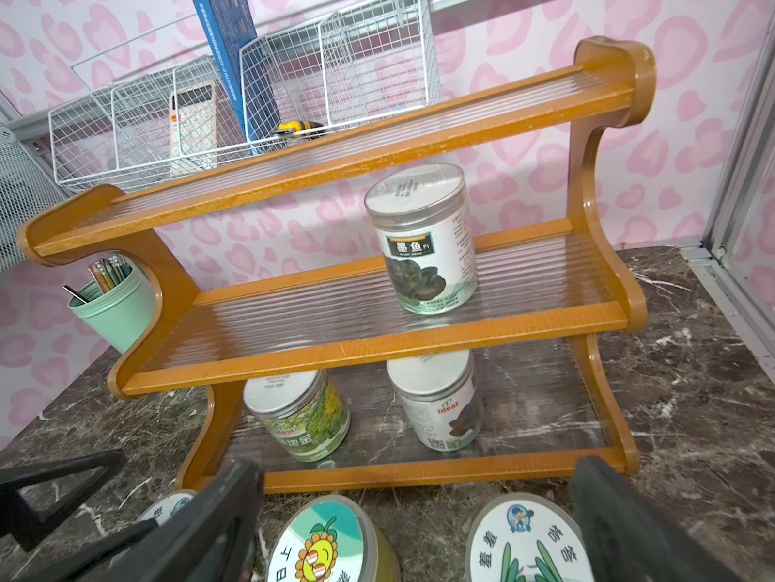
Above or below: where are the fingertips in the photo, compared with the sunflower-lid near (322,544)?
Above

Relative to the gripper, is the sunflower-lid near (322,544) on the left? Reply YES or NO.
YES

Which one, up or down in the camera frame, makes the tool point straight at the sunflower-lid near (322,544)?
Down

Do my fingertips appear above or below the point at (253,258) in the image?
Below

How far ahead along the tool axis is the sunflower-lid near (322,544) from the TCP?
8.2cm

